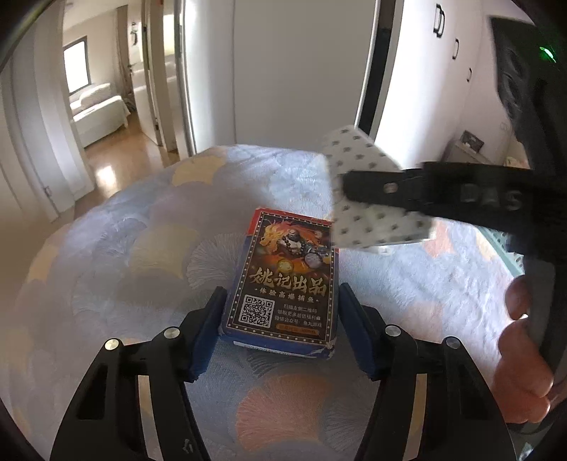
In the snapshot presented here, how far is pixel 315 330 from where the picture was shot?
0.315 ft

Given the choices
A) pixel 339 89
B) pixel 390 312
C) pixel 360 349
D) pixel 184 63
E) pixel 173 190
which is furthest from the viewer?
pixel 184 63

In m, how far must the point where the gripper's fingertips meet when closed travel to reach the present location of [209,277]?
0.048

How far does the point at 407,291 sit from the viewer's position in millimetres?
139

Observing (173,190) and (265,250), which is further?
(173,190)

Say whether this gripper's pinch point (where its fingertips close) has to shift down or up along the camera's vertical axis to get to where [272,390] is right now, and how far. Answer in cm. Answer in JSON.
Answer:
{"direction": "down", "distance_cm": 4.8}

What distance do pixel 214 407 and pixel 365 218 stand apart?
0.434ft

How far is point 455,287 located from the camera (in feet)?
0.463

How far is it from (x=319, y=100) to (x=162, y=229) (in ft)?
1.612

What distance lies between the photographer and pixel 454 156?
1.428m

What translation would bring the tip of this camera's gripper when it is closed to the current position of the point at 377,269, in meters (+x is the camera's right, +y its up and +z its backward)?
(0.070, 0.009, -0.020)

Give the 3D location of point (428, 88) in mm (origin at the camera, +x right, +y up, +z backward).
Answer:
(515, 520, -513)

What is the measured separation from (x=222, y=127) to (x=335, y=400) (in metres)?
0.922

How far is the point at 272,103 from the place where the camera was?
0.603m

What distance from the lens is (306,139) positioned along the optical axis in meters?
0.577

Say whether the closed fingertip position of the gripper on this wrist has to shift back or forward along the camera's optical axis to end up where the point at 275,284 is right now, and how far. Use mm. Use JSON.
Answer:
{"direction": "back", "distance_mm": 22}

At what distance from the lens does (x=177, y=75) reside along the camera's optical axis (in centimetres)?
55.7

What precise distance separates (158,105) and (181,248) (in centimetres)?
198.1

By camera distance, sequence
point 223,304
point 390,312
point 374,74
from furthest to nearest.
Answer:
point 374,74
point 390,312
point 223,304

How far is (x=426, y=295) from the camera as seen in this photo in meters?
0.137

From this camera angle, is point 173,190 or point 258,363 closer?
point 258,363

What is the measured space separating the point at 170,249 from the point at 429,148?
1387mm

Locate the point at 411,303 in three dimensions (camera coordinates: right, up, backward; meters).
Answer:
(0.092, -0.049, -0.133)

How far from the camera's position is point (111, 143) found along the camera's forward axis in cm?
200.6

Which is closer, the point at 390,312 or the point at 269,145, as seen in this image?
the point at 390,312

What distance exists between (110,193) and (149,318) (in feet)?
6.193

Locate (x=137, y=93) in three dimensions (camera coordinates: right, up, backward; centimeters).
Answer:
(-169.4, 163.5, -170.0)
